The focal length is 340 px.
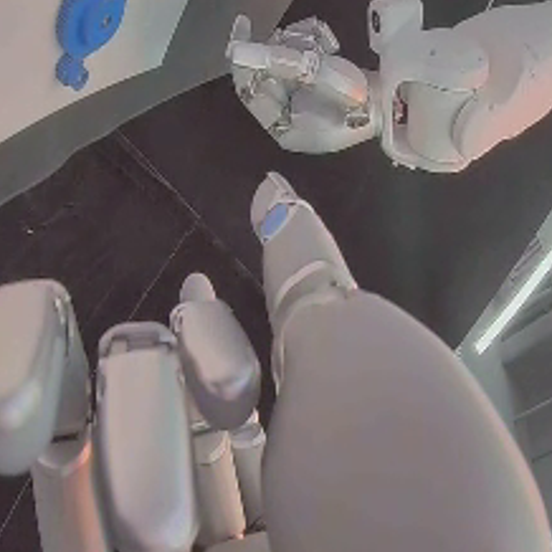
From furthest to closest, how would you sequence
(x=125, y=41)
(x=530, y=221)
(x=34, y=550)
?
(x=530, y=221), (x=34, y=550), (x=125, y=41)

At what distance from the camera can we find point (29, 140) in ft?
0.797

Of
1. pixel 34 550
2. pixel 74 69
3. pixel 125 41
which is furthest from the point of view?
pixel 34 550

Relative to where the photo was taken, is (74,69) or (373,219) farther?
(373,219)

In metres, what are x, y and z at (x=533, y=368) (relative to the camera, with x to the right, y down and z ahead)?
(2.191, 0.584, 2.342)

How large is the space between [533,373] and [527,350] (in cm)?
17.7

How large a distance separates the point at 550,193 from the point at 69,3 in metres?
1.488

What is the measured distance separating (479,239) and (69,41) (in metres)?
1.289

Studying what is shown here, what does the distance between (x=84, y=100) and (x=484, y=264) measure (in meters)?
1.312

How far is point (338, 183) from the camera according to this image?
3.537 ft

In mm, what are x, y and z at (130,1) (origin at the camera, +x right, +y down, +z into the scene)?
(-128, -192, 252)

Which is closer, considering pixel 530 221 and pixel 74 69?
pixel 74 69

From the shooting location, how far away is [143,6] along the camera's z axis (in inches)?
10.73

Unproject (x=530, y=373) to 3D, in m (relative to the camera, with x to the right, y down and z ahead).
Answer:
(2.174, 0.621, 2.351)

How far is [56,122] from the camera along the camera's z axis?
0.268 metres

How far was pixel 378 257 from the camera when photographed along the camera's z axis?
3.791 feet

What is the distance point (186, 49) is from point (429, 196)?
3.034 ft

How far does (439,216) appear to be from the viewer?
3.631 feet

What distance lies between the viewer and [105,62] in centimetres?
28.0

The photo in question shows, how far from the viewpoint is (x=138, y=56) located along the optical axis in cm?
32.7

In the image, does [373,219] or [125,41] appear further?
[373,219]

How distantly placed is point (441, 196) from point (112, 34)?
3.616ft

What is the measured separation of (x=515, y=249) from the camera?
44.41 inches
